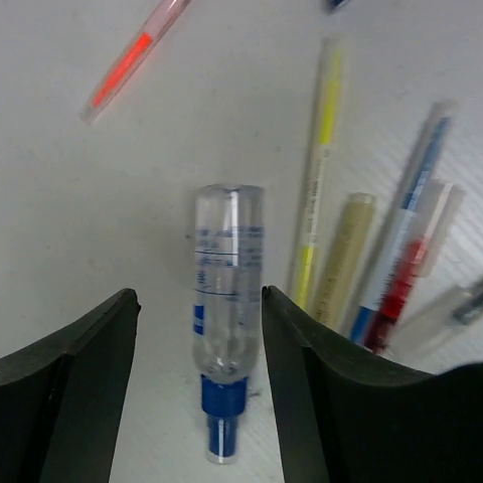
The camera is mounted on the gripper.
[request] Were the photo printed and hung upside down on a wall, which of the blue cap seen at column 223, row 399 or the orange pen seen at column 161, row 15 would be seen nearer the ceiling? Answer in JSON.
[reply] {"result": "the blue cap"}
[request] Which of the blue pen seen at column 420, row 168 or the orange pen seen at column 161, row 15 does not have the other one to its left, from the camera's view? Answer in JSON.
[reply] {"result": "the orange pen"}
[request] Approaching the orange pen seen at column 161, row 15 to sweep it over to the blue pen seen at column 420, row 168: come at it from the left or right, in camera terms? Answer in JSON.
[reply] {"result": "left"}
[request] Discarding the one that sits lower in the picture, which of the blue cap seen at column 223, row 399 or the blue pen seen at column 420, row 168 is kept? Answer in JSON.
[reply] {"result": "the blue pen"}
